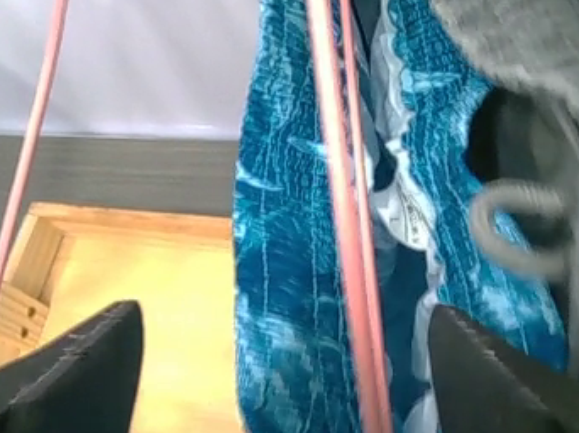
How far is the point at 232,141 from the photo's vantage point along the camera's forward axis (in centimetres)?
72.4

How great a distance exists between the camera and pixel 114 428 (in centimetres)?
12.2

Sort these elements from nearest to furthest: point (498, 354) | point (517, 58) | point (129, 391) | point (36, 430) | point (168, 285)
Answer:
point (36, 430)
point (498, 354)
point (129, 391)
point (517, 58)
point (168, 285)

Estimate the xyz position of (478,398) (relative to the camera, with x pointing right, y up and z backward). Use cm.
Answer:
(3.1, -3.0, -10.7)

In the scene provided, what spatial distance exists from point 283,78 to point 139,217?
0.415 metres

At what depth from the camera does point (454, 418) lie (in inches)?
4.80

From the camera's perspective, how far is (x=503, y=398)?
9.4 cm

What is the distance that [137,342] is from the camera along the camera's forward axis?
141 millimetres

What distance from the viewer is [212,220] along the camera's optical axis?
614 millimetres

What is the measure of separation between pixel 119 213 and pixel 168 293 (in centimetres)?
9.1

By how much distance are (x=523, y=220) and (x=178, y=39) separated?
0.510 meters

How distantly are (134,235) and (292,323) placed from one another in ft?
1.555

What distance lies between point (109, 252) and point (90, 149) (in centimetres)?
15.1

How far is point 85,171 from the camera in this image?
29.82 inches

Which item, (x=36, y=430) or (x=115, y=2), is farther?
(x=115, y=2)

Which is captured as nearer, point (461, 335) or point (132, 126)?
point (461, 335)

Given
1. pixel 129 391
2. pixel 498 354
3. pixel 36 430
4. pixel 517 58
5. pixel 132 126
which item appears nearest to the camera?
pixel 36 430

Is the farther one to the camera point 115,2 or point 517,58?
point 115,2

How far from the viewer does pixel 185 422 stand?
22.73 inches

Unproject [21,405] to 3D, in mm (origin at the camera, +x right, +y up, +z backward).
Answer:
(-35, -25, -85)

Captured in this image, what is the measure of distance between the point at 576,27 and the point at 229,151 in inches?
22.06

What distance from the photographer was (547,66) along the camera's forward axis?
15.7 centimetres

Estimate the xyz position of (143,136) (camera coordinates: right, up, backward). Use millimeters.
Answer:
(-167, 91, -760)
